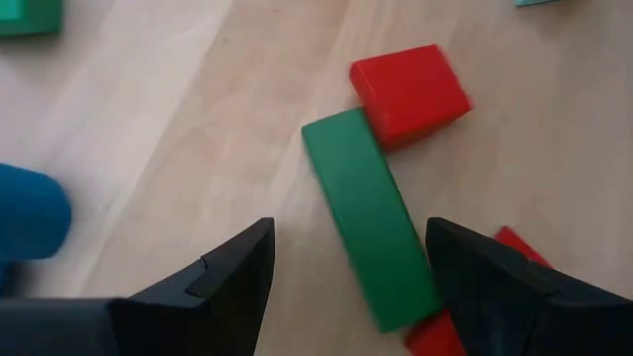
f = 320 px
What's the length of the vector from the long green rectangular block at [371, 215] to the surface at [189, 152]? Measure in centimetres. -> 7.4 centimetres
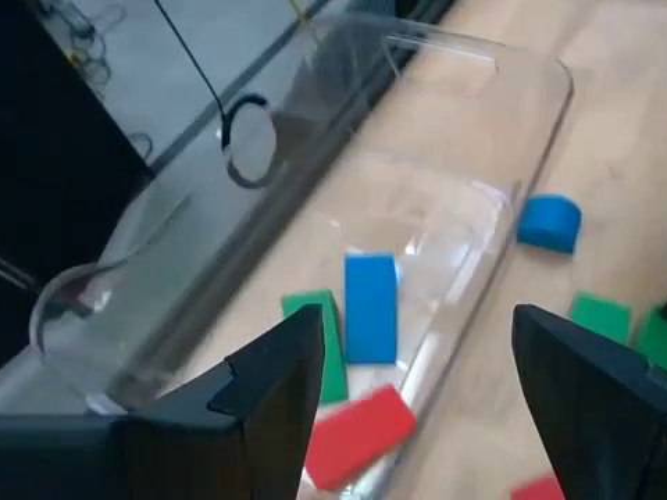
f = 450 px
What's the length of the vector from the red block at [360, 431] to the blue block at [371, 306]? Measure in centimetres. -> 7.0 centimetres
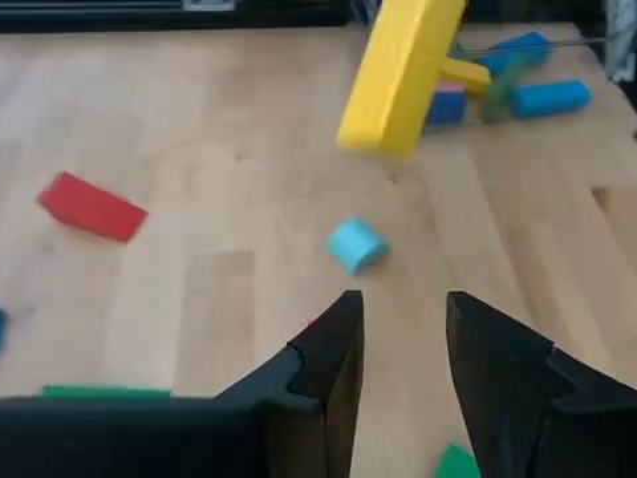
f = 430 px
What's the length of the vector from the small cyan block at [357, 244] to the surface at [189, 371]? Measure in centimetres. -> 13.5 centimetres
